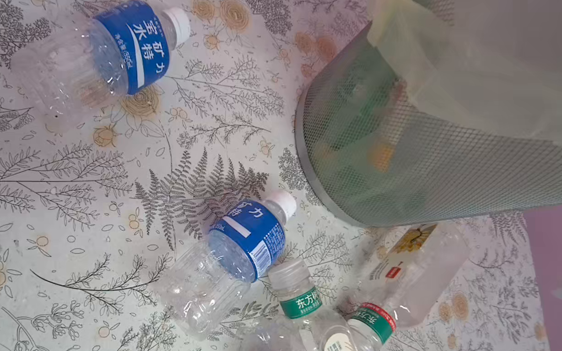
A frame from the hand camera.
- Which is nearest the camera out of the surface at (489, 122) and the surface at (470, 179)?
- The surface at (489, 122) is nearer the lens.
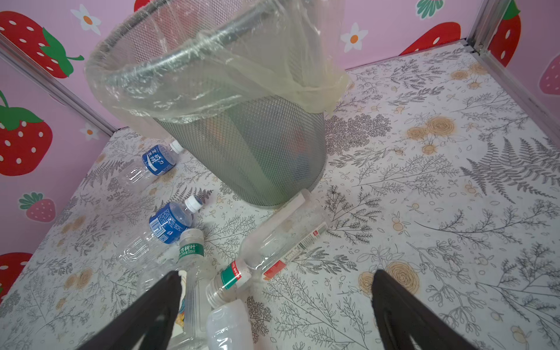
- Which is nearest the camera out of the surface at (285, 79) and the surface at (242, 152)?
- The surface at (285, 79) is nearer the lens.
